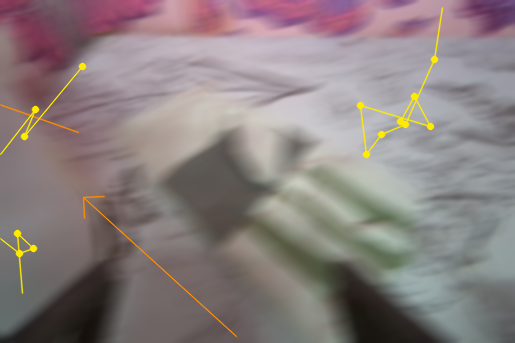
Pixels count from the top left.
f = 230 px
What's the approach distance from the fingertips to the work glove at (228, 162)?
12.4 centimeters
